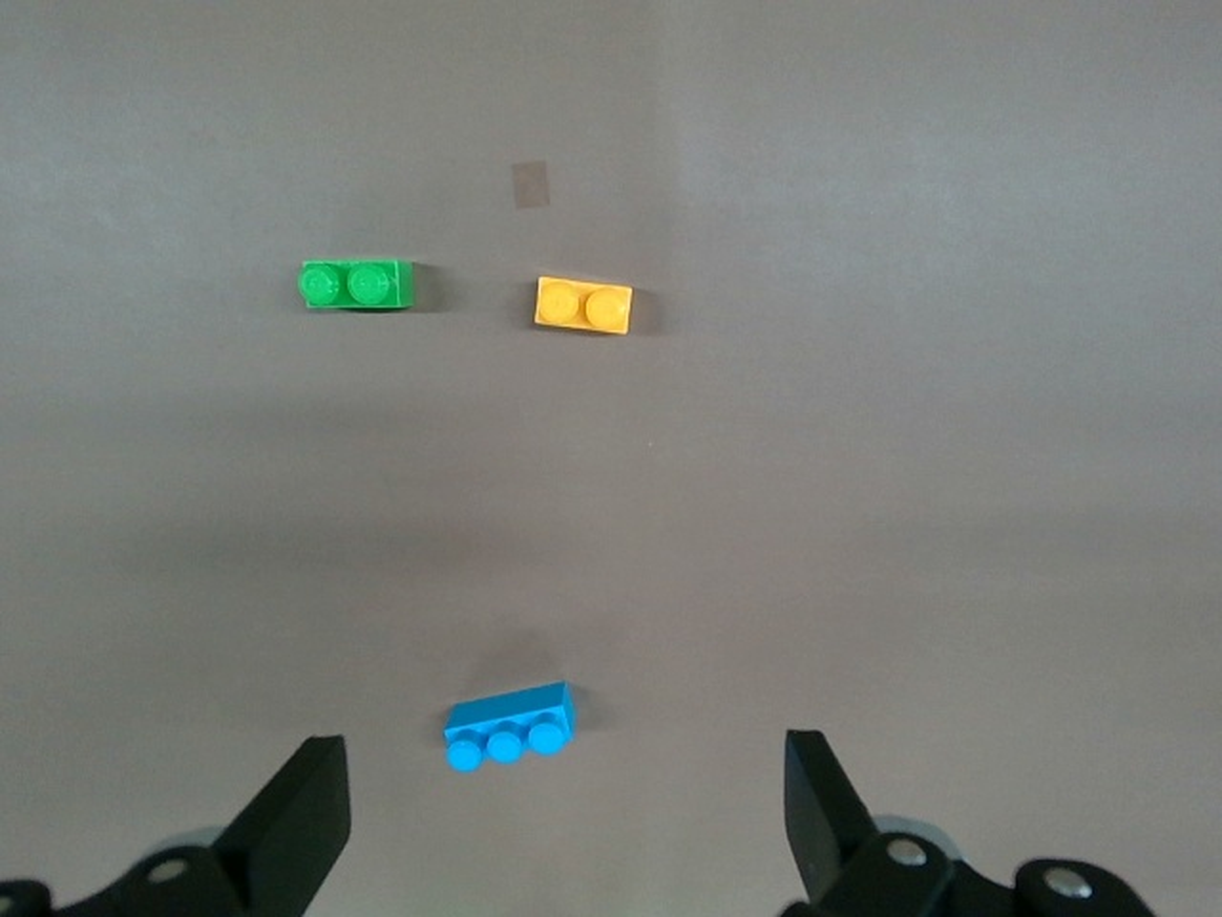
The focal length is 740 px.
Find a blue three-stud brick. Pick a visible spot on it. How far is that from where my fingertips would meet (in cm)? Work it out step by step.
Where the fingertips would meet: at (570, 746), depth ≈ 16.4 cm
Blue three-stud brick: at (510, 726), depth ≈ 56.4 cm
Forward = object depth − fingertip depth = 56.4 − 16.4 = 40.0 cm
Right of the fingertips ≈ -7.1 cm
Down from the fingertips ≈ 13.6 cm
Total distance = √(forward² + right² + down²) = √(40.0² + (-7.1)² + 13.6²) = 42.8 cm
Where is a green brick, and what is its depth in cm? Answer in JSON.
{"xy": [358, 285], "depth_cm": 47.7}
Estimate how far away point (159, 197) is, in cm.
50.8
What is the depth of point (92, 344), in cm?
53.1
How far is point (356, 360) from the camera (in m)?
0.537
